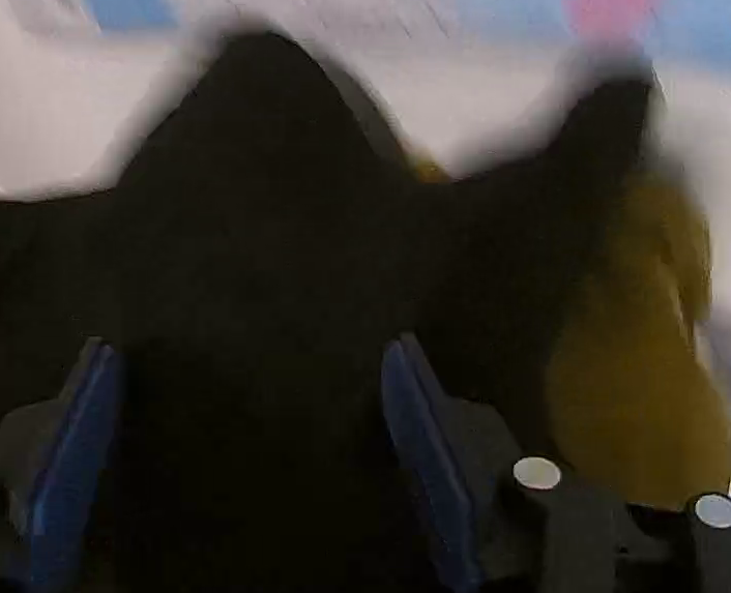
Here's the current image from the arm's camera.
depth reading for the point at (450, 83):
9.7in
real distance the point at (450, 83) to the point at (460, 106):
0.4in
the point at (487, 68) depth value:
9.1in
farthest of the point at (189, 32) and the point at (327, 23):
the point at (189, 32)
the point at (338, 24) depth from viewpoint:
10.3in
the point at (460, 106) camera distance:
10.0in
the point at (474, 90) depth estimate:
9.6in
